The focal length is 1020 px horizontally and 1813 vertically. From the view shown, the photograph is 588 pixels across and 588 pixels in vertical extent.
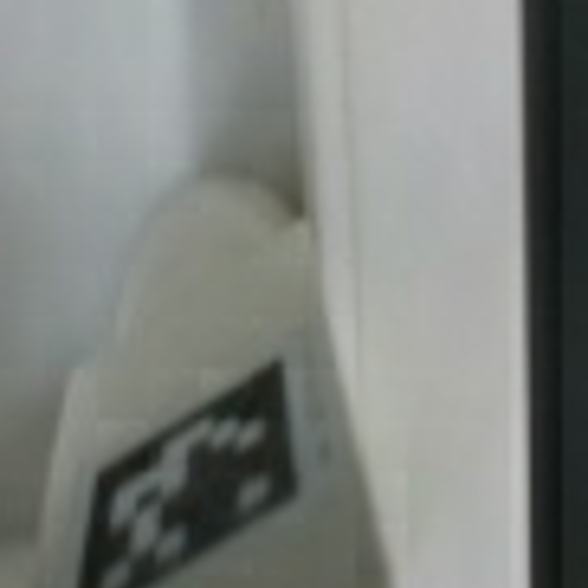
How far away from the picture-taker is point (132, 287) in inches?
5.92

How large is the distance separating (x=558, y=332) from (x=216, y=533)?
0.283 ft

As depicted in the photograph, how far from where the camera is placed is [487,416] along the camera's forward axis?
0.131 metres

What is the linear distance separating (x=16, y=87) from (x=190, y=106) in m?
0.026

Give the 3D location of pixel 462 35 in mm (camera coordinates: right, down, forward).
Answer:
(20, -17, 123)

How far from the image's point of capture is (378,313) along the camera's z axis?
0.128m

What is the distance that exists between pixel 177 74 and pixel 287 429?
0.058 metres

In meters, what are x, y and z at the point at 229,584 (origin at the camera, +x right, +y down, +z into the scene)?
(-0.005, 0.014, 0.084)

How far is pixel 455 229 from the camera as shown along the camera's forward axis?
5.00 inches

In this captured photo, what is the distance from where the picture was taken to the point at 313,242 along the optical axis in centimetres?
13.0

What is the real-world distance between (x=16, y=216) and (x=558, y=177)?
82 mm

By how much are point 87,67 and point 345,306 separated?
0.046 m

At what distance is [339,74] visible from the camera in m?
0.124

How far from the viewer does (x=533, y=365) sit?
16.2 cm

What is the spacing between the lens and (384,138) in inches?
4.90

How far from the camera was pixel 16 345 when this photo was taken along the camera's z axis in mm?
153

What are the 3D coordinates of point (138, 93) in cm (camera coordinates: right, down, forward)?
(-2.3, -1.7, 14.8)
